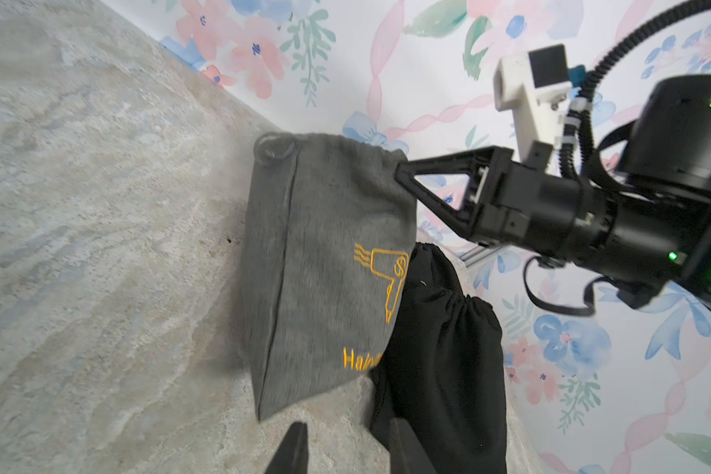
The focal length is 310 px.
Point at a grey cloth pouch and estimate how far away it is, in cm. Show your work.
Pixel: (330, 213)
Opposite edges: (310, 396), (341, 136)
Size in the image = √((341 - 310)² + (396 - 136)²) = 262 px
Actual size ≈ 21.1 cm
Distance from the camera = focal length · actual size / size in the image = 310 · 21.1 / 262 = 25.0 cm
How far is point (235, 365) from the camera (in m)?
0.259
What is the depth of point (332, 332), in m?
0.245
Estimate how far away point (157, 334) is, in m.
0.227
